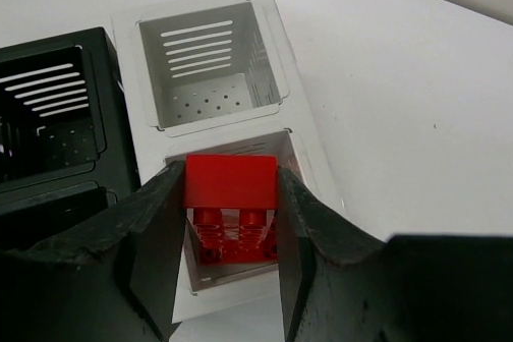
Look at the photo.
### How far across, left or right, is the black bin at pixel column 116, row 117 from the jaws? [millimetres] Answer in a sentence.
Taken left-right from the claw, the black bin at pixel column 116, row 117 is located 71 millimetres left.

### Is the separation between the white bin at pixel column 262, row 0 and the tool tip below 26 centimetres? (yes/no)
yes

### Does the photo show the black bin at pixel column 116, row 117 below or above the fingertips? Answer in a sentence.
The black bin at pixel column 116, row 117 appears above the fingertips in the photo.

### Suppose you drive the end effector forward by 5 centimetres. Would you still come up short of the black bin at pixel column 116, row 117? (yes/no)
yes

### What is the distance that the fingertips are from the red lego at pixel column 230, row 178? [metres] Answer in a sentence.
The distance from the fingertips to the red lego at pixel column 230, row 178 is 0.01 metres.

